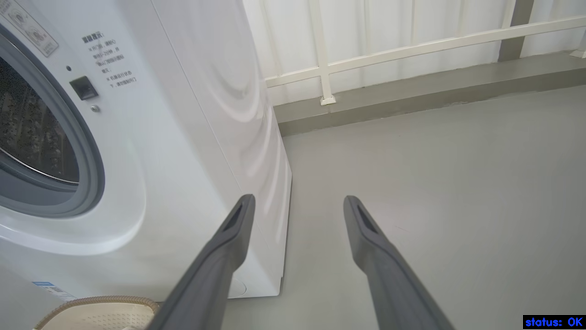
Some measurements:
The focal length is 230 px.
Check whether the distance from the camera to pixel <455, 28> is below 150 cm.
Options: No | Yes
Yes
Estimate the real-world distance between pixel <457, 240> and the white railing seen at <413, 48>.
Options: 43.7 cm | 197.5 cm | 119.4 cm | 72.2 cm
72.2 cm
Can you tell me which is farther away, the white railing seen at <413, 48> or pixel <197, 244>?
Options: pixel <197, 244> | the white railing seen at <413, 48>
the white railing seen at <413, 48>
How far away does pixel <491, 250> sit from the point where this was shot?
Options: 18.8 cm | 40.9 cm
40.9 cm
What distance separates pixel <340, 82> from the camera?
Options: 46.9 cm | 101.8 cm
101.8 cm
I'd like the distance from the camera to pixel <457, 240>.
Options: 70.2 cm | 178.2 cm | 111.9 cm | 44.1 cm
44.1 cm
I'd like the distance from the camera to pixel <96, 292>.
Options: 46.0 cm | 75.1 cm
46.0 cm
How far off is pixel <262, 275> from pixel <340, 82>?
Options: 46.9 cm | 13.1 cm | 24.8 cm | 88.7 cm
88.7 cm
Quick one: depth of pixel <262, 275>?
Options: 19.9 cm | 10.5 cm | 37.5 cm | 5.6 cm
37.5 cm
